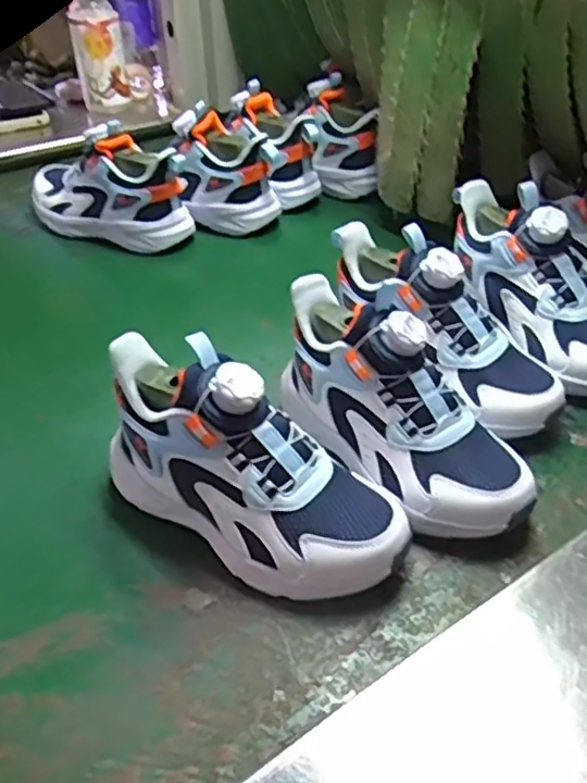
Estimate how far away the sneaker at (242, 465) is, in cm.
40.1
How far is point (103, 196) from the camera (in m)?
0.673
